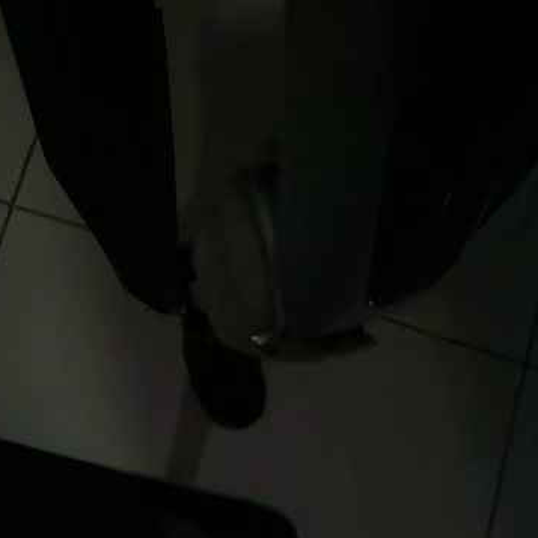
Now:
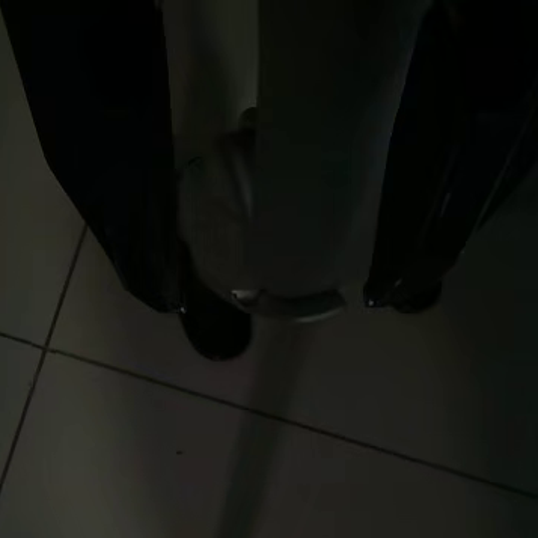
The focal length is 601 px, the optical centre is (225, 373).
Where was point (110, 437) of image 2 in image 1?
[77, 293]
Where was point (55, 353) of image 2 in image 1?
[21, 210]
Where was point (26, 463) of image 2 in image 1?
out of view
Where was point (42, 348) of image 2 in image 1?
[9, 205]
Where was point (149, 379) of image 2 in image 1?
hidden
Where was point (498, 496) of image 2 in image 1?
[470, 357]
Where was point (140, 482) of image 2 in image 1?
[107, 338]
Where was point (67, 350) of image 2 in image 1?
[33, 207]
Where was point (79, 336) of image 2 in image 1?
[45, 194]
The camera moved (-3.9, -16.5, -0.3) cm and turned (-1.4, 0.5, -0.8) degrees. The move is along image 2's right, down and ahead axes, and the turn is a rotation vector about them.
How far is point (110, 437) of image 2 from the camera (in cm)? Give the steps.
Match in image 1: (77, 293)
Lens distortion: small
Without the rotation = (77, 293) rotated by (1.4, -0.5, 0.8) degrees = (72, 276)
Parallax in y = 276 - 437 = -161 px
Pixels from centre = 276 - 373 = -97 px
Depth = (focal length * move down - pixels from centre * move ahead) / parallax = (601 * (-16.5) - (-97) * (-0.3)) / (-161) = (-9916.5 - 29.1) / (-161) = -9945.6 / (-161) = 61.8 cm
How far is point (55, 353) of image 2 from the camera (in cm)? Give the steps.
Match in image 1: (21, 210)
Lens distortion: small
Without the rotation = (21, 210) rotated by (1.4, -0.5, 0.8) degrees = (16, 191)
Parallax in y = 191 - 353 = -162 px
Pixels from centre = 191 - 373 = -182 px
Depth = (focal length * move down - pixels from centre * move ahead) / parallax = (601 * (-16.5) - (-182) * (-0.3)) / (-162) = (-9916.5 - 54.6) / (-162) = -9971.1 / (-162) = 61.6 cm
